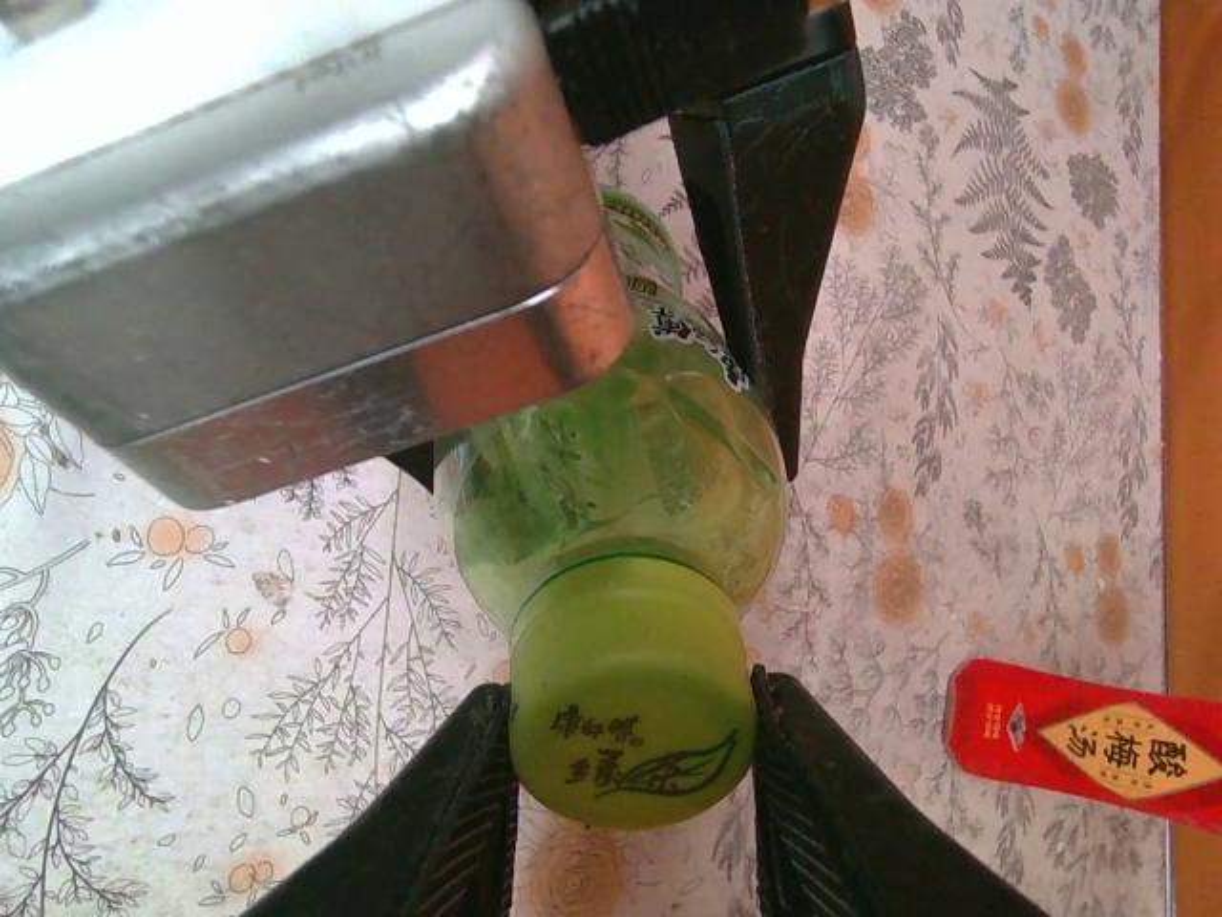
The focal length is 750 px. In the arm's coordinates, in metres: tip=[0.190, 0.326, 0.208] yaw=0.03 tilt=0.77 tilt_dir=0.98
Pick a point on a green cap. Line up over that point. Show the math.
Green cap: at (634, 705)
Spot straight below the gripper: (629, 714)
Error right in the picture: about -0.005 m
Error up in the picture: about 0.002 m
Picture right, in the arm's axes = (cos(yaw), sin(yaw)) = (cos(0.03), sin(0.03)) = (1.000, 0.030)
Picture up, in the arm's axes = (-sin(yaw), cos(yaw)) = (-0.030, 1.000)
Move = error right * picture right + error up * picture up = -0.005 * (1.000, 0.030) + 0.002 * (-0.030, 1.000) = (-0.005, 0.002) m
Target = tip + move = (0.190, 0.326) + (-0.005, 0.002) = (0.185, 0.328) m
Distance to move = sqrt((-0.005)^2 + 0.002^2) = 0.005 m
Lined up before the move (within 0.02 m)? 0.005 < 0.02, so yes
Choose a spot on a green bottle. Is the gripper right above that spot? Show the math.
Green bottle: at (613, 511)
Spot straight below the gripper: (629, 714)
Error right in the picture: about 0.003 m
Error up in the picture: about 0.026 m
Picture right, in the arm's axes = (cos(yaw), sin(yaw)) = (cos(0.03), sin(0.03)) = (1.000, 0.030)
Picture up, in the arm's axes = (-sin(yaw), cos(yaw)) = (-0.030, 1.000)
Move = error right * picture right + error up * picture up = 0.003 * (1.000, 0.030) + 0.026 * (-0.030, 1.000) = (0.002, 0.026) m
Target = tip + move = (0.190, 0.326) + (0.002, 0.026) = (0.192, 0.352) m
Distance to move = sqrt(0.002^2 + 0.026^2) = 0.026 m
Lined up (within 0.02 m)? 0.026 >= 0.02, so no
